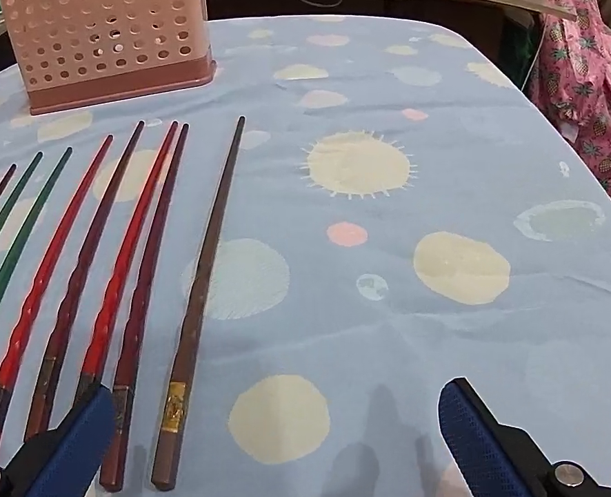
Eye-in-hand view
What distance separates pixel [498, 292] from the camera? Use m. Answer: 0.180 m
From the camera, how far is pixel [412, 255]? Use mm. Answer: 196 mm
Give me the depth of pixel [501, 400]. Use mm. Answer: 143 mm
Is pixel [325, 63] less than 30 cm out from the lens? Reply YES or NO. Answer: NO
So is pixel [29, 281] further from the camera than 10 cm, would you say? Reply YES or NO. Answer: YES
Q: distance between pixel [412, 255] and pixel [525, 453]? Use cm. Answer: 12.8 cm
